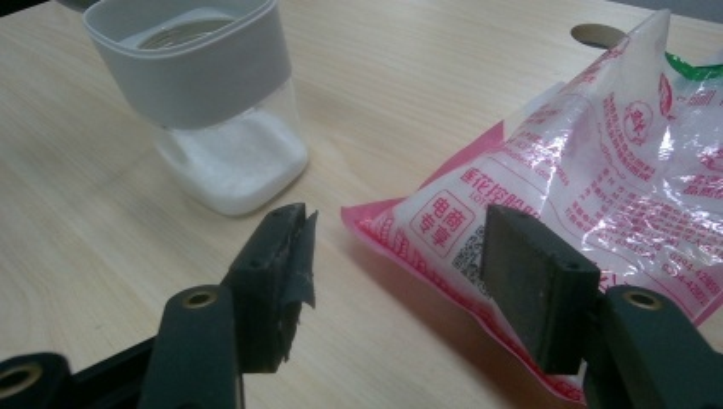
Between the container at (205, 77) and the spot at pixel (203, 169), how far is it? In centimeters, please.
5.9 centimeters
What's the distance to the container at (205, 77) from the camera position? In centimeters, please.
15.0 centimeters
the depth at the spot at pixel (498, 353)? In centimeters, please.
16.2 centimeters
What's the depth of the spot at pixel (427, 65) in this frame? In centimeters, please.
31.8 centimeters
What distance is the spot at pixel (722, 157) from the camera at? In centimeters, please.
14.6 centimeters
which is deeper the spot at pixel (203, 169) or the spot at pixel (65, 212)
the spot at pixel (65, 212)
